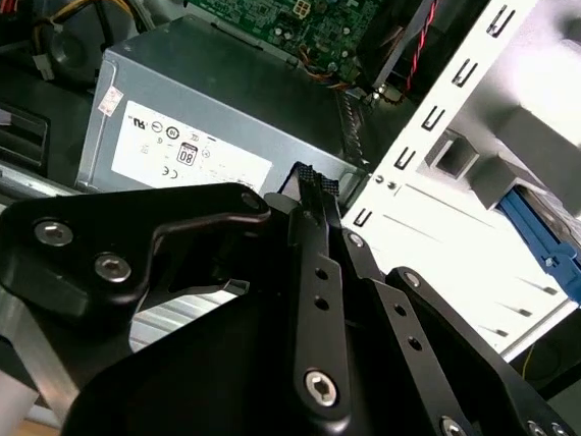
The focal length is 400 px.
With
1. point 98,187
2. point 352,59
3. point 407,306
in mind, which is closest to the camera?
point 407,306

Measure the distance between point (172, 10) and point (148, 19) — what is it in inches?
0.93

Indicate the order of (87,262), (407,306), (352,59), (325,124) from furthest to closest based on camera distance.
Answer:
(352,59) > (325,124) > (407,306) > (87,262)

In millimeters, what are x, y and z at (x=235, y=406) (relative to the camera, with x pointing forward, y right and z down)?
(63, -9, 30)

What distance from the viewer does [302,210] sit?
0.410 ft

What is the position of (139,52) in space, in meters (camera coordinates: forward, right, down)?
(0.199, -0.075, -0.083)

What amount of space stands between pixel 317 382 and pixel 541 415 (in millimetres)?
54

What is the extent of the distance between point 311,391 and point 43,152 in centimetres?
21.4

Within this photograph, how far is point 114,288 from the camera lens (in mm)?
67

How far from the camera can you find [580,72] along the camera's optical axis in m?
0.320

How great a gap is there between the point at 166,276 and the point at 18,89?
0.972 feet

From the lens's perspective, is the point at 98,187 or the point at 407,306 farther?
the point at 98,187

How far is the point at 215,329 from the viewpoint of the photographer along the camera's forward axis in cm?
7.6

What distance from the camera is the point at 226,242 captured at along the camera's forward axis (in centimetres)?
10.5

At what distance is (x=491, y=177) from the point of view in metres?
0.359

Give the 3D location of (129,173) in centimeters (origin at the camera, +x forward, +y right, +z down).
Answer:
(21.8, -8.7, -2.4)

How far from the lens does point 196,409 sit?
0.197 feet

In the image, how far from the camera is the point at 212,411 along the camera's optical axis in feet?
0.200

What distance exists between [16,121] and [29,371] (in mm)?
187

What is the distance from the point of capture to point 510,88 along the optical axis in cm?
33.1

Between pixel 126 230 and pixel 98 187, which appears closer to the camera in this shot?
pixel 126 230

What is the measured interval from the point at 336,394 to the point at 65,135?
0.287 m

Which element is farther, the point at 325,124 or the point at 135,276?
the point at 325,124
